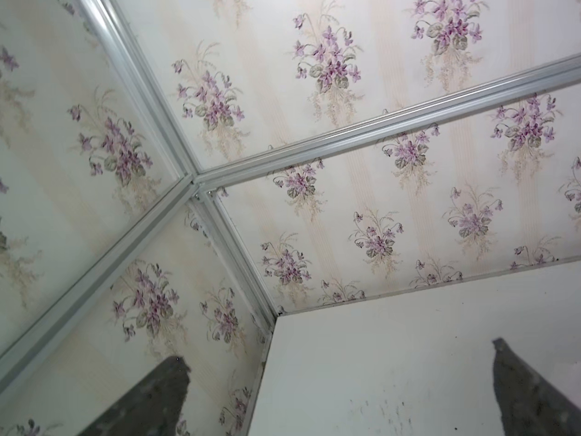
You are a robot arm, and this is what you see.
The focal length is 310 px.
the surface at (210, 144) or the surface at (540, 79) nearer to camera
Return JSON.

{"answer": "surface at (540, 79)"}

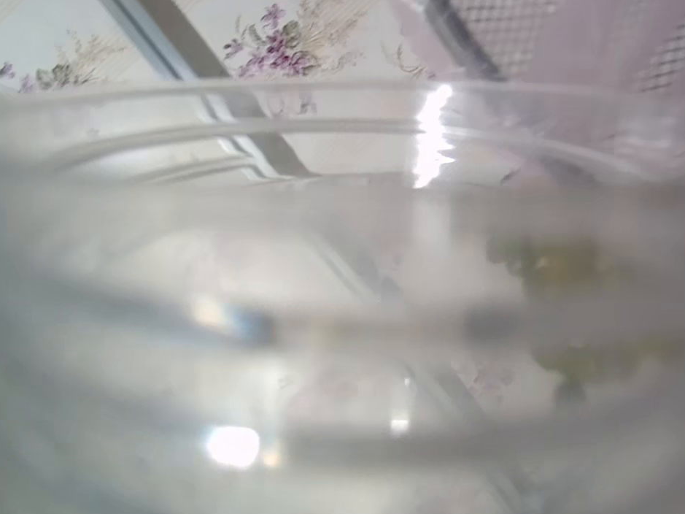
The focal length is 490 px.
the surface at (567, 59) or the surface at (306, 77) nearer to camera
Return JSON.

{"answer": "surface at (567, 59)"}

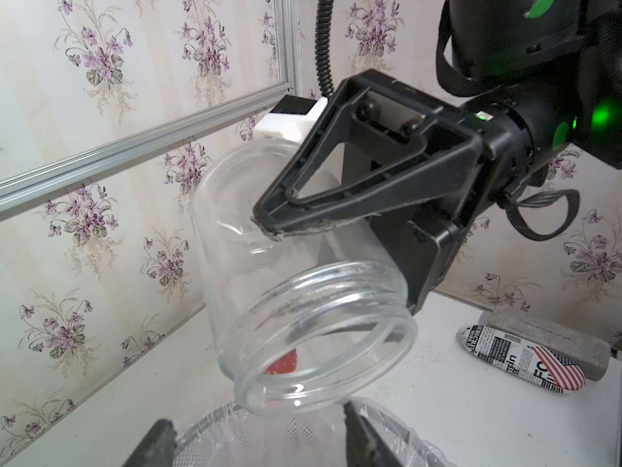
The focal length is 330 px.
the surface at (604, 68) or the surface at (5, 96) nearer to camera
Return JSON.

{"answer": "surface at (604, 68)"}

